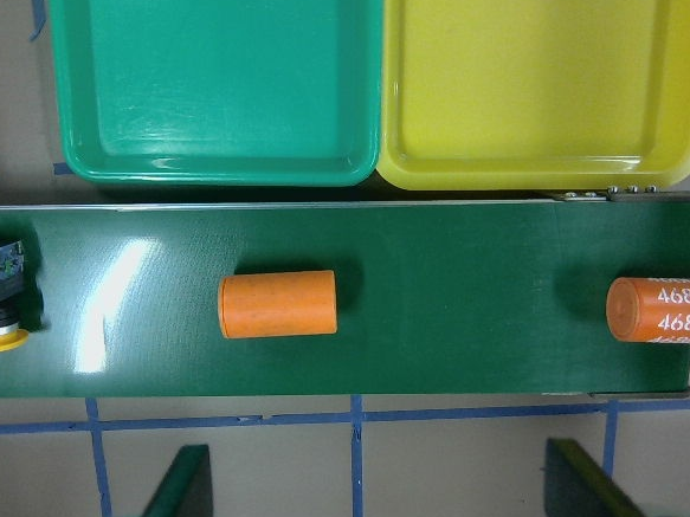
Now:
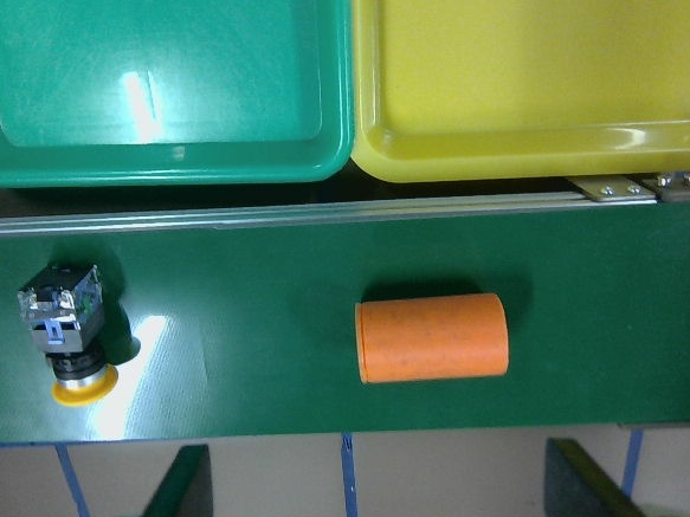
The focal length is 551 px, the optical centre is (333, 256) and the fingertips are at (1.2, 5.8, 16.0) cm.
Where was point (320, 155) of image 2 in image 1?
[349, 167]
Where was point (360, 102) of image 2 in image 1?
[385, 128]
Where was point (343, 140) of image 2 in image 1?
[370, 156]
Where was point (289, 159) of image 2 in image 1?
[321, 168]
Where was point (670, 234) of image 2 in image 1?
[613, 225]
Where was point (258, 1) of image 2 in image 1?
[312, 53]
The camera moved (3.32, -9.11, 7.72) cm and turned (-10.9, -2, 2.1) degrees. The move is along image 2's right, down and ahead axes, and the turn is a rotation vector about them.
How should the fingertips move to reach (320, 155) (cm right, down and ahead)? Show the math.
In image 1: (349, 167)
Lens distortion: small
Corrected for the turn = (349, 167) rotated by (10.9, 2, -2.1) degrees = (364, 53)
Parallax in y = 53 - 155 = -102 px
Pixels from centre = 53 - 256 = -203 px
Depth = (focal length * move down - pixels from centre * move ahead) / parallax = (551 * (-9.11) - (-203) * 7.72) / (-102) = (-5019.61 - (-1567.16)) / (-102) = -3452.45 / (-102) = 33.8 cm
Right of the camera = (x - centre x) * depth / focal length = (320 - 333) * 33.8 / 551 = -0.8 cm
Down from the camera = (y - centre y) * depth / focal length = (155 - 256) * 33.8 / 551 = -6.2 cm
From the fingertips = (right, down, depth) - fingertips = (-0.8, -6.2, 33.8) - (1.2, 5.8, 16.0) = (-2.0, -12.0, 17.8) cm
If I closed now, would that point be between the fingertips? no
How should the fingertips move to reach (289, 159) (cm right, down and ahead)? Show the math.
In image 1: (321, 168)
Lens distortion: small
Corrected for the turn = (321, 168) rotated by (10.9, 2, -2.1) degrees = (335, 56)
Parallax in y = 56 - 159 = -103 px
Pixels from centre = 56 - 256 = -200 px
Depth = (focal length * move down - pixels from centre * move ahead) / parallax = (551 * (-9.11) - (-200) * 7.72) / (-103) = (-5019.61 - (-1544)) / (-103) = -3475.61 / (-103) = 33.7 cm
Right of the camera = (x - centre x) * depth / focal length = (289 - 333) * 33.7 / 551 = -2.7 cm
Down from the camera = (y - centre y) * depth / focal length = (159 - 256) * 33.7 / 551 = -5.9 cm
From the fingertips = (right, down, depth) - fingertips = (-2.7, -5.9, 33.7) - (1.2, 5.8, 16.0) = (-3.9, -11.7, 17.7) cm
If I closed now, would that point be between the fingertips? no
